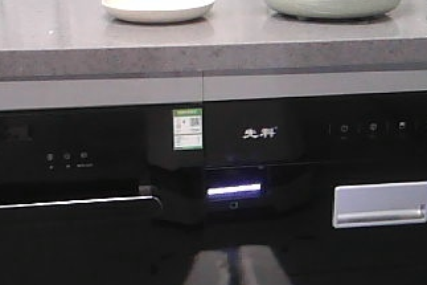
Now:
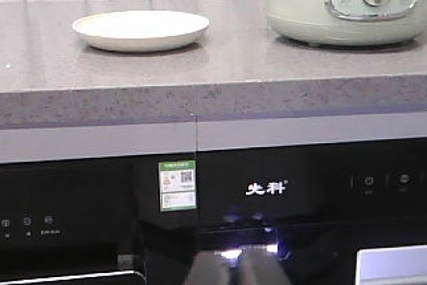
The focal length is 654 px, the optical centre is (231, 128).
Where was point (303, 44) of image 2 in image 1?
[293, 18]
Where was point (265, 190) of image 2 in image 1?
[258, 134]
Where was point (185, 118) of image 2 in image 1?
[194, 73]
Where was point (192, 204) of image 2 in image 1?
[199, 145]
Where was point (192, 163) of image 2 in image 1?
[199, 111]
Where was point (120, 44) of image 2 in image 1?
[141, 16]
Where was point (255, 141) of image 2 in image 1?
[250, 93]
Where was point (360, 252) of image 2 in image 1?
[337, 188]
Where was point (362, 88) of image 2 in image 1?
[337, 50]
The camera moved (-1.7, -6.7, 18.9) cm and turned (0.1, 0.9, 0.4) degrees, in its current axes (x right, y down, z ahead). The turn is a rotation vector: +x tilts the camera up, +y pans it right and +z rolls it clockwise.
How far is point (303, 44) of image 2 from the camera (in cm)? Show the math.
In image 1: (293, 18)
Lens distortion: small
Without the rotation = (293, 18) rotated by (-0.1, -0.9, -0.4) degrees = (282, 19)
Shift in y = 19 − 44 = -25 px
Pixels from centre = 19 − 128 = -109 px
Depth = (focal length × move down − pixels from centre × move ahead) / shift = (654 × (-6.7) − (-109) × 18.9) / (-25) = (-4381.8 − (-2060.1)) / (-25) = -2321.7 / (-25) = 92.9 cm
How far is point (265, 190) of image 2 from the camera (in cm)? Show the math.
In image 1: (258, 134)
Lens distortion: small
Without the rotation = (258, 134) rotated by (-0.1, -0.9, -0.4) degrees = (248, 135)
Shift in y = 135 − 190 = -55 px
Pixels from centre = 135 − 128 = 7 px
Depth = (focal length × move down − pixels from centre × move ahead) / shift = (654 × (-6.7) − 7 × 18.9) / (-55) = (-4381.8 − 132.3) / (-55) = -4514.1 / (-55) = 82.1 cm
